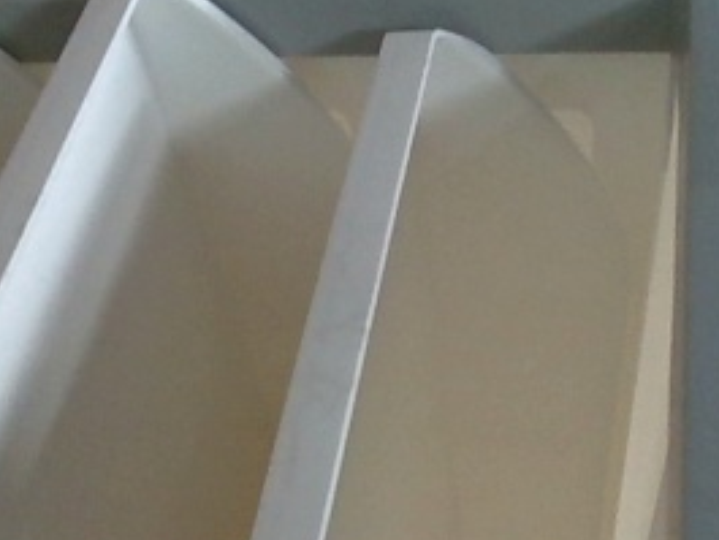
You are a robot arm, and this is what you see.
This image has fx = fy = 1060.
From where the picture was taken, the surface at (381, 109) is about 23.3 cm away.
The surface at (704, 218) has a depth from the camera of 19.4 cm.
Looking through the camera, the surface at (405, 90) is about 23.7 cm away.
